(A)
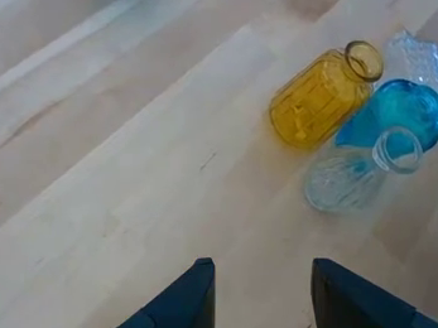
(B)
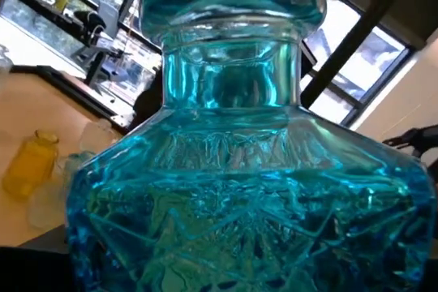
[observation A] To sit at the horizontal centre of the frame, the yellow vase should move left.
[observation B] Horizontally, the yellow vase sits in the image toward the left.
